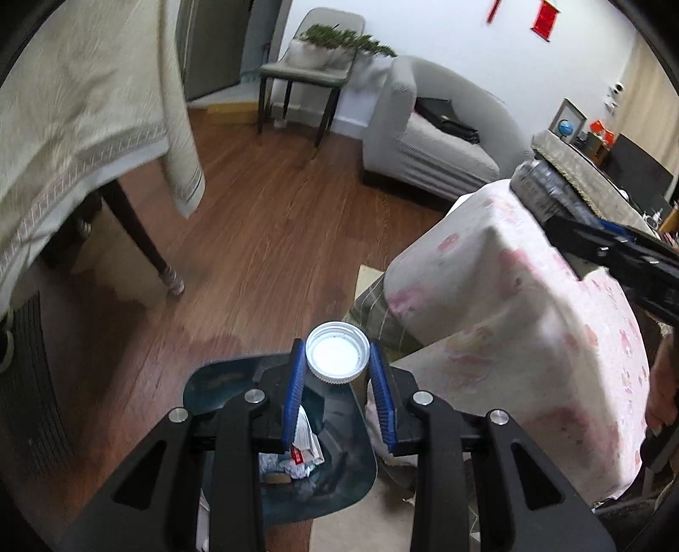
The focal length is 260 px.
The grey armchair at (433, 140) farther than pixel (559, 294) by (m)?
0.712 m.

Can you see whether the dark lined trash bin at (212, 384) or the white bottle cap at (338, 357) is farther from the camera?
The dark lined trash bin.

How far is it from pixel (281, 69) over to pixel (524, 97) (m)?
1.426 m.

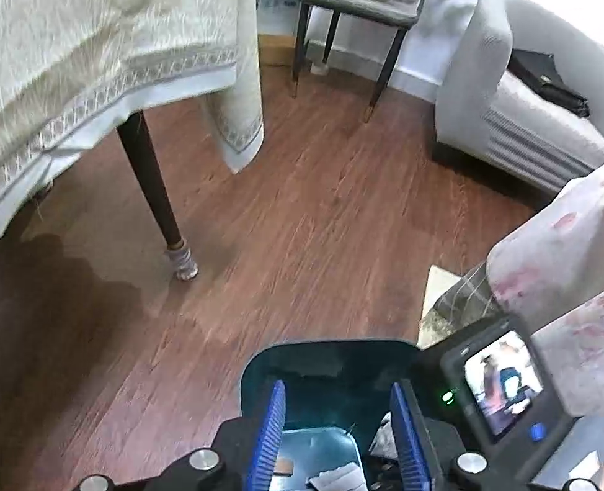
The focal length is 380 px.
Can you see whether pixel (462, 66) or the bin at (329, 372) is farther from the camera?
Pixel (462, 66).

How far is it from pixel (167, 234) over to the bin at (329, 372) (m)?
0.396 m.

